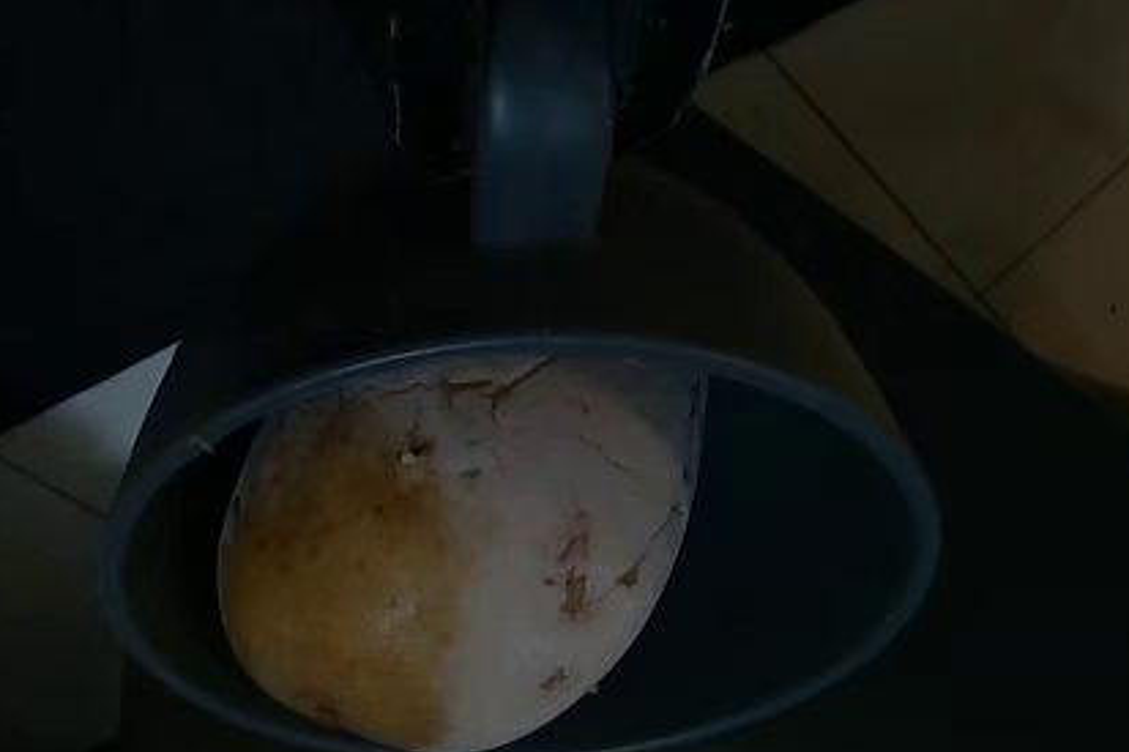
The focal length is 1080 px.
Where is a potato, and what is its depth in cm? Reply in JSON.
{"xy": [455, 534], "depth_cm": 11.1}
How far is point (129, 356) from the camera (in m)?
0.739
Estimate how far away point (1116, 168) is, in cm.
85.8
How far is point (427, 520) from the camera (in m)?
0.110
